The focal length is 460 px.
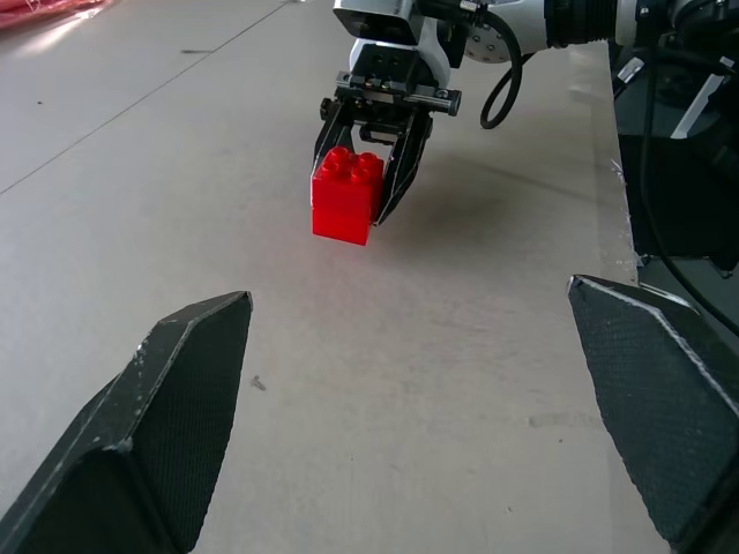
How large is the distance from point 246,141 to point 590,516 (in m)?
0.309

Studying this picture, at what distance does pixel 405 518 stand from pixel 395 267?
5.24 inches

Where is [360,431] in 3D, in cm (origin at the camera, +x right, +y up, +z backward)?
(-0.3, -6.4, -19.0)

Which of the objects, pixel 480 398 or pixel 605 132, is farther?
pixel 605 132

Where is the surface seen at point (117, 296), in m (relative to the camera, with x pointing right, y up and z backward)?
(-0.127, -0.009, -0.228)

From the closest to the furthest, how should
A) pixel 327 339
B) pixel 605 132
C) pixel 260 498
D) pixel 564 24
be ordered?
1. pixel 260 498
2. pixel 327 339
3. pixel 564 24
4. pixel 605 132

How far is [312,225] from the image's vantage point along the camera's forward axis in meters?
0.277

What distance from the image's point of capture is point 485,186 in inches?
12.70

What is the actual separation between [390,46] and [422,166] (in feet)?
0.288

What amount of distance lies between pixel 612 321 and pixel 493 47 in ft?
0.958

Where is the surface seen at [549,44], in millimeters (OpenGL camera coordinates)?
(124, 162, -311)

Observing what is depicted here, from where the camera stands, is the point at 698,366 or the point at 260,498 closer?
the point at 698,366

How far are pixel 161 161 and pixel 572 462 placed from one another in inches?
11.93

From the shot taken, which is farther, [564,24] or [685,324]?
[564,24]

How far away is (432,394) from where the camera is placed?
0.205 metres

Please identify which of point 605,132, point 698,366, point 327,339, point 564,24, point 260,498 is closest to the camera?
point 698,366

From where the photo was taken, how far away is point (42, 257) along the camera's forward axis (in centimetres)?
24.1

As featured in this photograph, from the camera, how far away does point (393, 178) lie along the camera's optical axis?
26.6cm

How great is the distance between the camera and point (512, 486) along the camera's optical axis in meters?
0.178

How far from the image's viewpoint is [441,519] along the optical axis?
0.549ft

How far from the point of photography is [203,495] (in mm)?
75

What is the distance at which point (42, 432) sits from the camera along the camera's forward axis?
6.98 inches

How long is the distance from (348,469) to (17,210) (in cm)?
24.5
